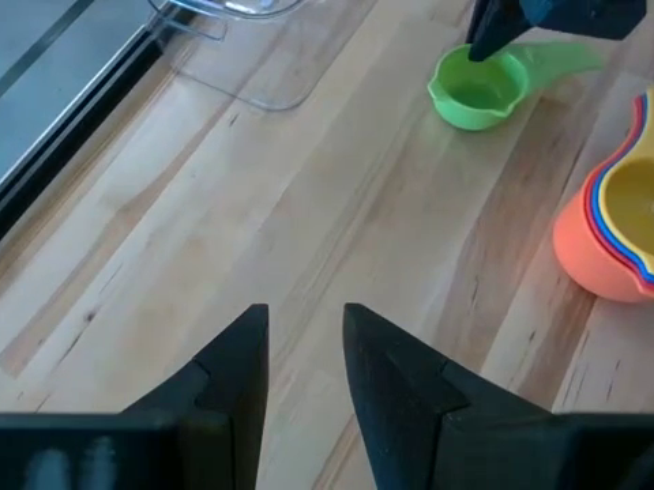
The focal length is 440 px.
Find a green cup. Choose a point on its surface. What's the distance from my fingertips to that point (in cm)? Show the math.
Where the fingertips would meet: at (311, 326), depth ≈ 11.0 cm
Green cup: at (478, 90), depth ≈ 34.5 cm
Forward = object depth - fingertip depth = 34.5 - 11.0 = 23.5 cm
Right of the fingertips ≈ 15.3 cm
Down from the fingertips ≈ -14.4 cm
Distance = √(forward² + right² + down²) = √(23.5² + 15.3² + (-14.4)²) = 31.5 cm
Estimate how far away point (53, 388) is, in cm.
30.6
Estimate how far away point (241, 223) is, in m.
0.338
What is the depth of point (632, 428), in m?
0.035
